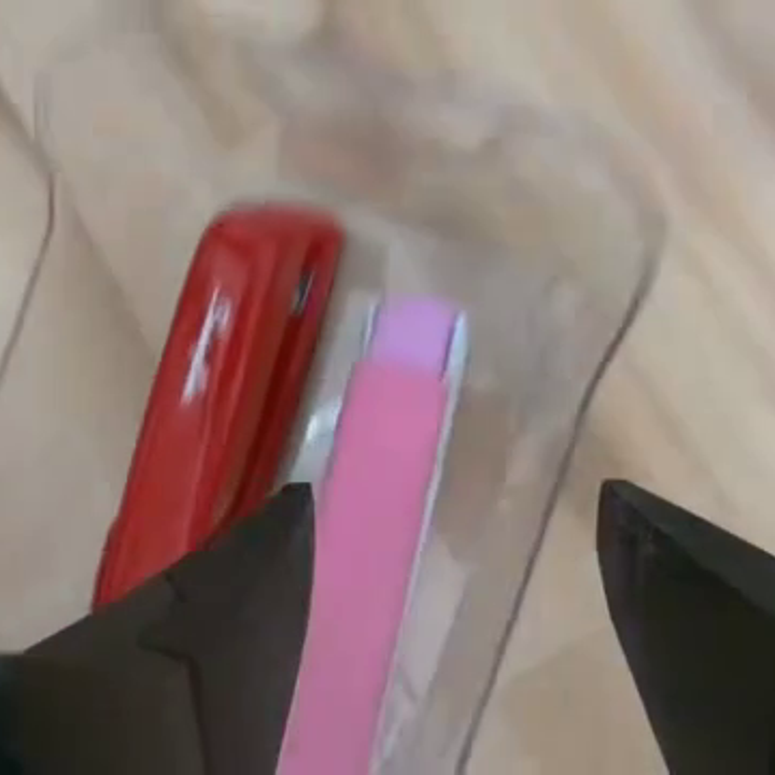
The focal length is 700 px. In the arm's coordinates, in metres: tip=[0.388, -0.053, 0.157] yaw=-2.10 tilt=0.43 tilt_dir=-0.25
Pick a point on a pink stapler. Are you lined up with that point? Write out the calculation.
Pink stapler: at (375, 494)
Going straight down, the gripper lands at: (477, 463)
Offset right in the picture ~ -0.028 m
Offset up in the picture ~ -0.005 m
Picture right, in the arm's axes = (cos(yaw), sin(yaw)) = (cos(-2.10), sin(-2.10)) = (-0.505, -0.863)
Picture up, in the arm's axes = (-sin(yaw), cos(yaw)) = (0.863, -0.505)
Move = offset right * picture right + offset up * picture up = -0.028 * (-0.505, -0.863) + (-0.005) * (0.863, -0.505) = (0.010, 0.027) m
Goal = tip + move = (0.388, -0.053) + (0.010, 0.027) = (0.398, -0.026) m
Length of the move = sqrt(0.010**2 + 0.027**2) = 0.029 m
Lined up (within 0.02 m)? 0.029 >= 0.02, so no
